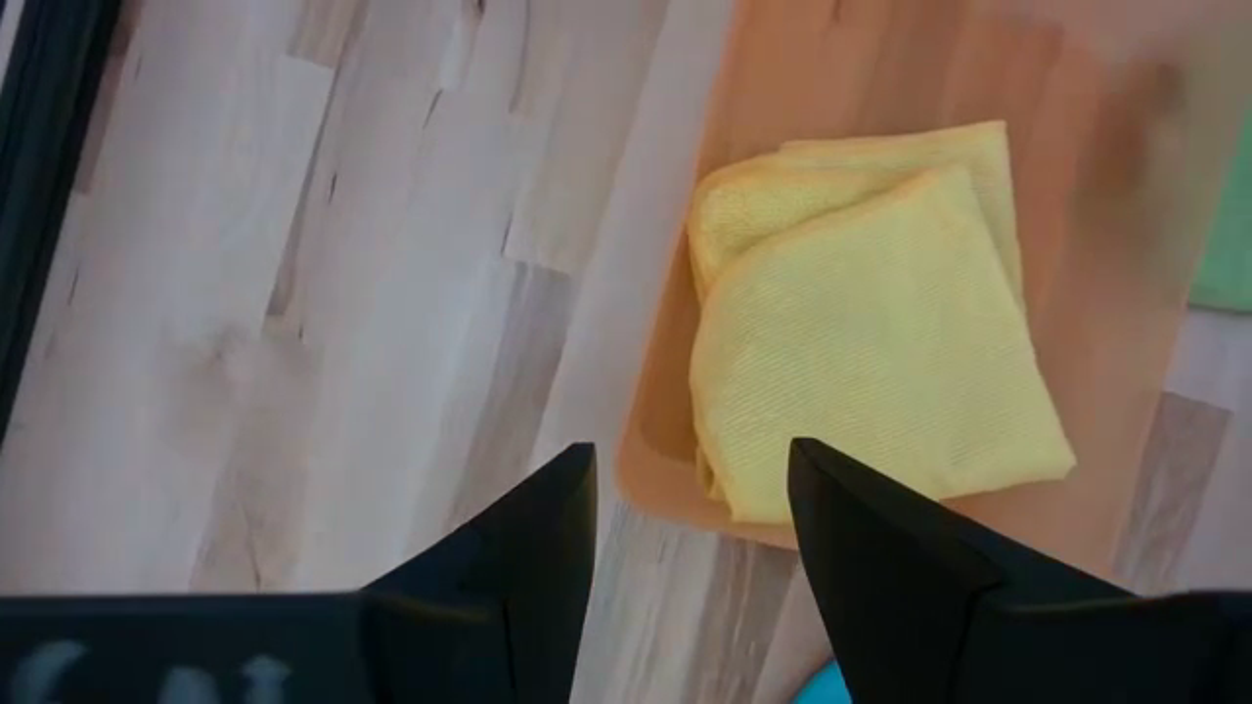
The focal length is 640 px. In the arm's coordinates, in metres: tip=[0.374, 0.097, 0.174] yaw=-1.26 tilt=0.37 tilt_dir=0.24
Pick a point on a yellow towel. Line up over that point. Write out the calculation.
Yellow towel: at (863, 351)
Where the gripper would land: (645, 407)
Offset right in the image ≈ 0.082 m
Offset up in the image ≈ 0.024 m
Image right, in the arm's axes = (cos(yaw), sin(yaw)) = (cos(-1.26), sin(-1.26)) = (0.306, -0.952)
Image up, in the arm's axes = (-sin(yaw), cos(yaw)) = (0.952, 0.306)
Move = offset right × image right + offset up × image up = 0.082 × (0.306, -0.952) + 0.024 × (0.952, 0.306) = (0.048, -0.071) m
Goal = tip + move = (0.374, 0.097) + (0.048, -0.071) = (0.422, 0.026) m
Length of the move = √(0.048² + (-0.071)²) = 0.086 m
Already lined up (within 0.02 m)? 0.086 ≥ 0.02, so no
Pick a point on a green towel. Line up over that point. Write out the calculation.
Green towel: at (1223, 280)
Where the gripper would land: (645, 407)
Offset right in the image ≈ 0.256 m
Offset up in the image ≈ 0.056 m
Image right, in the arm's axes = (cos(yaw), sin(yaw)) = (cos(-1.26), sin(-1.26)) = (0.306, -0.952)
Image up, in the arm's axes = (-sin(yaw), cos(yaw)) = (0.952, 0.306)
Move = offset right × image right + offset up × image up = 0.256 × (0.306, -0.952) + 0.056 × (0.952, 0.306) = (0.132, -0.227) m
Goal = tip + move = (0.374, 0.097) + (0.132, -0.227) = (0.506, -0.130) m
Length of the move = √(0.132² + (-0.227)²) = 0.263 m
Already lined up (within 0.02 m)? 0.263 ≥ 0.02, so no
